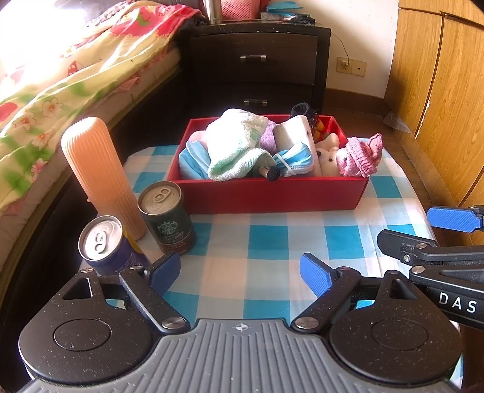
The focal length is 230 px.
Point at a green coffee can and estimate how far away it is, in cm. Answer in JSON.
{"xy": [168, 217], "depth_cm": 23.4}
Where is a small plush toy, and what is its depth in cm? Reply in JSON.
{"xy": [328, 157], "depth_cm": 32.0}
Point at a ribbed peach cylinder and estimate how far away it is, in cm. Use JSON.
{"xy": [99, 175], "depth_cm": 21.2}
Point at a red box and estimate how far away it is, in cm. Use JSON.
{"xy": [266, 193], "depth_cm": 30.5}
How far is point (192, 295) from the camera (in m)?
0.260
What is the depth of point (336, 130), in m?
0.376
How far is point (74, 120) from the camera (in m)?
0.302
